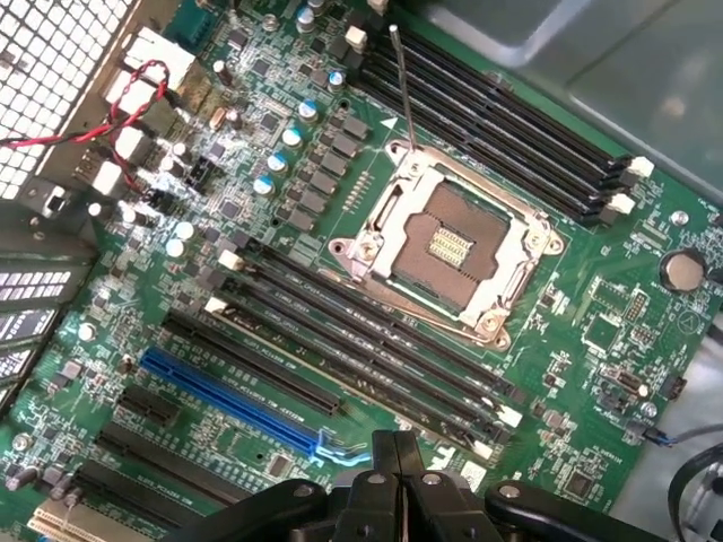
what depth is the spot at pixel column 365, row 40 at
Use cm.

20.2 centimetres

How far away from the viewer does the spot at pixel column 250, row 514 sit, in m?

0.089 metres

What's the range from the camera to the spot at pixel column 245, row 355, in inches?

8.2 inches

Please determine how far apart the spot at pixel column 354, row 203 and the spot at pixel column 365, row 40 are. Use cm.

7.5 centimetres

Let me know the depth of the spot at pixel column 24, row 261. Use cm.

16.1 centimetres

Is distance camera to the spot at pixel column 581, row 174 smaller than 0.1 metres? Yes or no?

No

